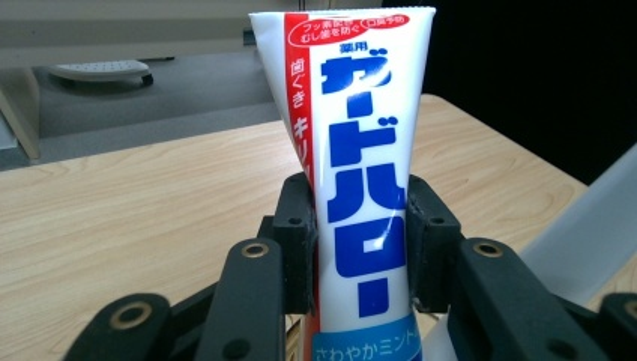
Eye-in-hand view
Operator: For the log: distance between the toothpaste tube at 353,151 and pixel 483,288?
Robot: 4.4 cm
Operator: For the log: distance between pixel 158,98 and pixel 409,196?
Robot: 161.0 cm
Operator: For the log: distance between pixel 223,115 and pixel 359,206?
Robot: 143.8 cm
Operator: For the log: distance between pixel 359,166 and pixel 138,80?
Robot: 175.1 cm
